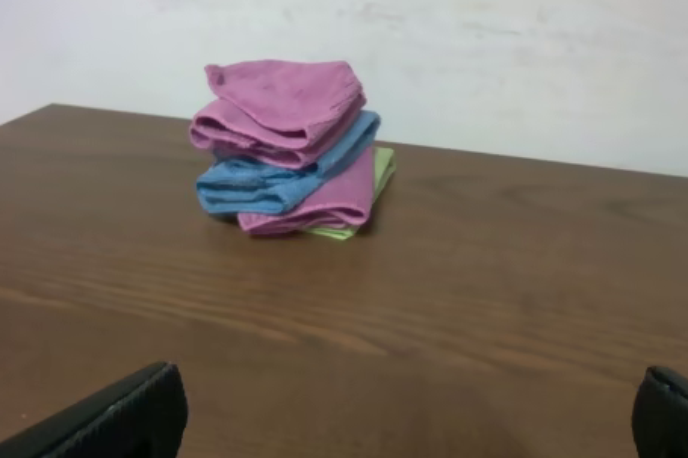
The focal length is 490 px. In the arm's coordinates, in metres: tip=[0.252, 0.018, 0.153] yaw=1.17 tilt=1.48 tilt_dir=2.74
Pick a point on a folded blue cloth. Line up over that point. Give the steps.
Folded blue cloth: at (282, 183)
Going straight down, the gripper lands: below the picture
Gap right in the picture ≈ -0.093 m
Gap up in the picture ≈ 0.288 m
Picture right, in the arm's axes = (cos(yaw), sin(yaw)) = (cos(1.17), sin(1.17)) = (0.390, 0.921)
Picture up, in the arm's axes = (-sin(yaw), cos(yaw)) = (-0.921, 0.390)
Move = gap right × picture right + gap up × picture up = -0.093 × (0.390, 0.921) + 0.288 × (-0.921, 0.390) = (-0.302, 0.027) m
Target = tip + move = (0.252, 0.018) + (-0.302, 0.027) = (-0.050, 0.045) m
Length of the move = √((-0.302)² + 0.027²) = 0.303 m
Lined up before moving (within 0.02 m)? 0.303 ≥ 0.02, so no
